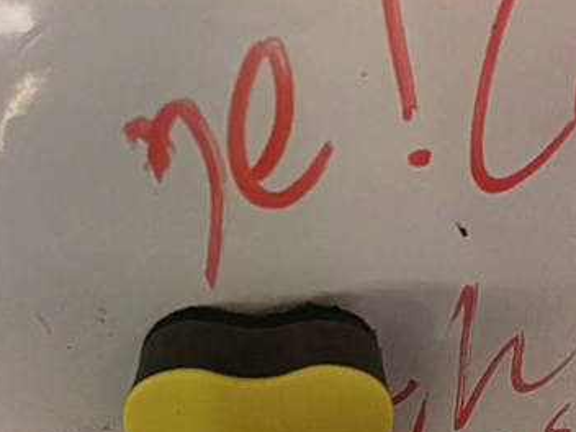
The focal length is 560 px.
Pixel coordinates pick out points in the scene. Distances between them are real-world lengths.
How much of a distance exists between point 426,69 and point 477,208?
0.028 metres

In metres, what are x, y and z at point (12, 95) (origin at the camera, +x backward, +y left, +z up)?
(-0.069, 0.038, 0.016)

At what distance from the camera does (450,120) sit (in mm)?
85

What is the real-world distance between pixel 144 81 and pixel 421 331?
6.8 cm

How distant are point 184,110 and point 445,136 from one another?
41 millimetres

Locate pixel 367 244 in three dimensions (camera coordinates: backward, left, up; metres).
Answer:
(-0.092, -0.013, -0.005)

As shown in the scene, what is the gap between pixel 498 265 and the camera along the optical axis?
10.2 centimetres

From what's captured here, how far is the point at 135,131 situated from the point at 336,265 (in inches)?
1.54

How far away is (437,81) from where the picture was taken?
8.1cm

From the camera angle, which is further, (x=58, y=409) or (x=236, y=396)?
(x=58, y=409)

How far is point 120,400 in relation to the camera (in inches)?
3.83

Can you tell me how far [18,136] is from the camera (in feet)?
0.234

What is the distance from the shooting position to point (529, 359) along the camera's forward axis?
119mm

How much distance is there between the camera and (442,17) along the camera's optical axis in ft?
0.252

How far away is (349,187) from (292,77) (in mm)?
20

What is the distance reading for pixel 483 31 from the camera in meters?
0.079

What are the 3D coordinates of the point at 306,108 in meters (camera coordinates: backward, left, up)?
(-0.079, -0.003, 0.015)

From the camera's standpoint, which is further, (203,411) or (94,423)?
(94,423)

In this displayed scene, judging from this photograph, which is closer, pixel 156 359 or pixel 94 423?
pixel 156 359

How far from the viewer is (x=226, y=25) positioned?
0.071 m

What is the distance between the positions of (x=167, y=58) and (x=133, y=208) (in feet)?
0.075
